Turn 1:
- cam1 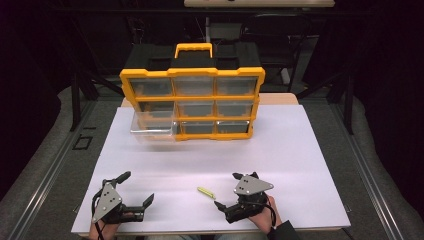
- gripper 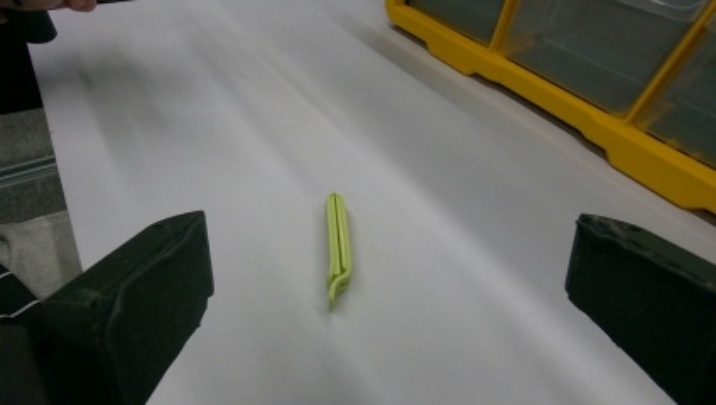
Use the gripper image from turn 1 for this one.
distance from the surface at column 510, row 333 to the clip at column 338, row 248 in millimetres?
About 92 mm, straight-line.
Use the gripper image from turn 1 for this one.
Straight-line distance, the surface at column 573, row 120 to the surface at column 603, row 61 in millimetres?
About 43 mm apart.
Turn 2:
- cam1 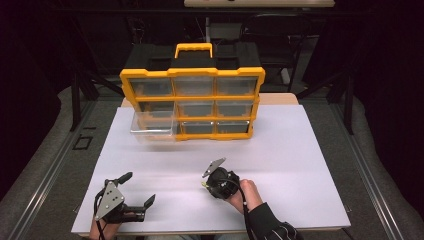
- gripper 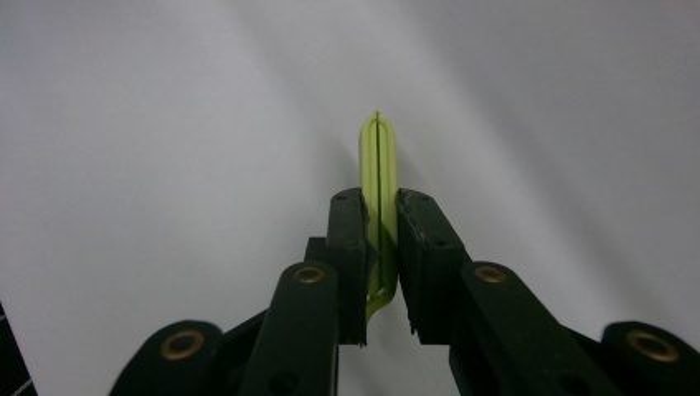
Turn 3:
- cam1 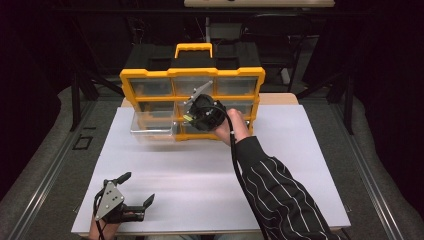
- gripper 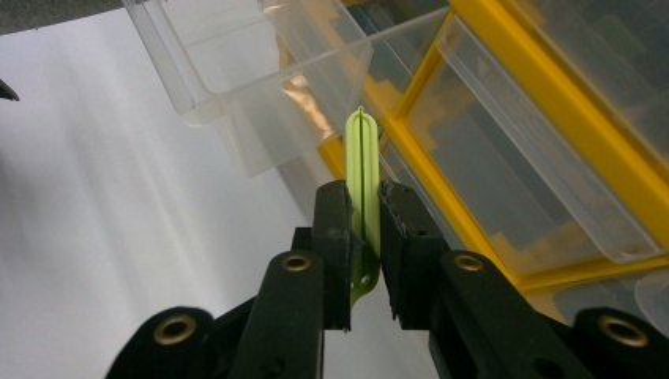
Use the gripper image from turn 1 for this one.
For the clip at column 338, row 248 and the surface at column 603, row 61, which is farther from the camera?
Probably the surface at column 603, row 61.
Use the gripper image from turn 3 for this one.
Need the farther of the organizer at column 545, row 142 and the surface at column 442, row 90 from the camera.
The surface at column 442, row 90 lies farther out.
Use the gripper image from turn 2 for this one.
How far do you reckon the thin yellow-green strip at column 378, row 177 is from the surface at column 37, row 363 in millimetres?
roughly 128 mm
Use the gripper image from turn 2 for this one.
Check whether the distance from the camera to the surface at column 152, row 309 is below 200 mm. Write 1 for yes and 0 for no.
1
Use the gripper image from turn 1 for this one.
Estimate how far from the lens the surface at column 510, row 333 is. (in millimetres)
Roughly 172 mm from the viewpoint.
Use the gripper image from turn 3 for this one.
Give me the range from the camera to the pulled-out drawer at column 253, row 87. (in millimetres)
The depth is 126 mm.
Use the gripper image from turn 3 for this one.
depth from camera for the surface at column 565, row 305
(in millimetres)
Its depth is about 166 mm.
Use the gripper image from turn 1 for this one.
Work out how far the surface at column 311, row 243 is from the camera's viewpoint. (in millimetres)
About 199 mm from the camera.
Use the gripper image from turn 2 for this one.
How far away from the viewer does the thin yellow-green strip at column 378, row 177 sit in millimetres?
91 mm.
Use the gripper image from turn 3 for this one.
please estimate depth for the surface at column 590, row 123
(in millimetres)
That's 117 mm.
